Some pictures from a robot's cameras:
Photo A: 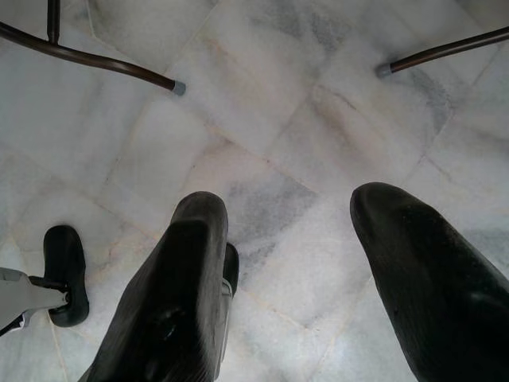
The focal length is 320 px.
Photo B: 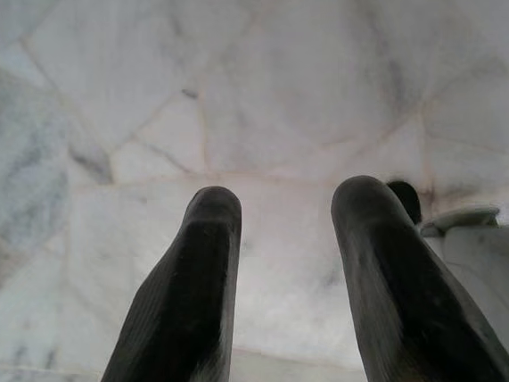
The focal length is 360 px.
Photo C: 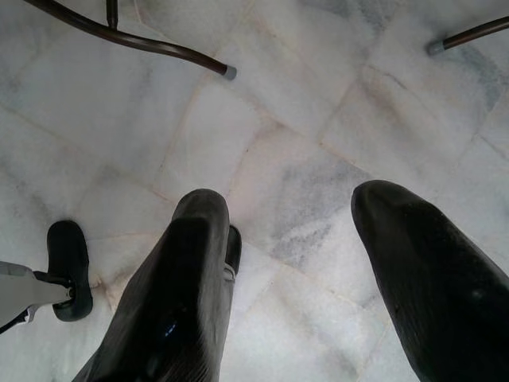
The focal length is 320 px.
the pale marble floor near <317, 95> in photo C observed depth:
68.0 centimeters
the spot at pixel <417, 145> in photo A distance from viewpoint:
69.7 centimeters
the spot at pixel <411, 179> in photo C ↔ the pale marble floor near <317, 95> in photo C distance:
26.4 centimeters
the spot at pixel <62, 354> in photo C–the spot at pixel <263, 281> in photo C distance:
42.9 centimeters
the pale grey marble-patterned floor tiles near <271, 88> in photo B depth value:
64.3 centimeters
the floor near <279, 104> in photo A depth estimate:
68.9 centimeters
